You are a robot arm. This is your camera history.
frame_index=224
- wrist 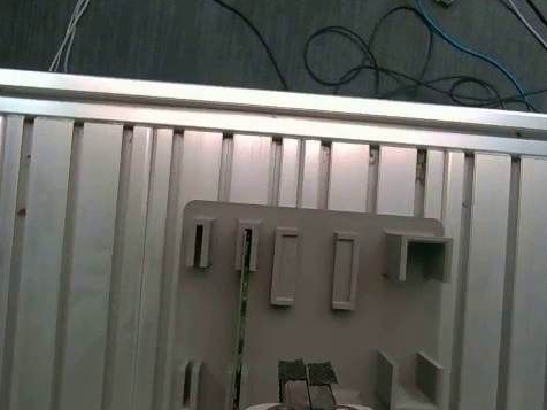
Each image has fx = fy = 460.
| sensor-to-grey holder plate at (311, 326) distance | 356 millimetres. |
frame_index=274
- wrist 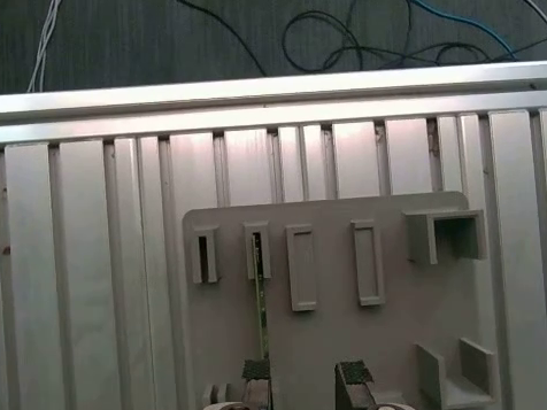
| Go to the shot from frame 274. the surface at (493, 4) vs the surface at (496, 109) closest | The surface at (496, 109). |
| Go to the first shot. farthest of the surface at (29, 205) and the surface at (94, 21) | The surface at (94, 21). |
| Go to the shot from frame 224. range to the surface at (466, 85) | 1236 millimetres. |
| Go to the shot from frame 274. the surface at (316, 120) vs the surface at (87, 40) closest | The surface at (316, 120). |
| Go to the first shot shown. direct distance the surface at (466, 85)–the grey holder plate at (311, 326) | 1094 millimetres. |
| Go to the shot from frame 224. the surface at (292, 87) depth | 1218 millimetres. |
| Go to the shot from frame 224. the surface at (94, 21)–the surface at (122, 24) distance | 74 millimetres. |
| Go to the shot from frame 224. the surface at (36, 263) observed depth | 358 millimetres. |
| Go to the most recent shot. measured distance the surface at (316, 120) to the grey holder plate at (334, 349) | 166 millimetres. |
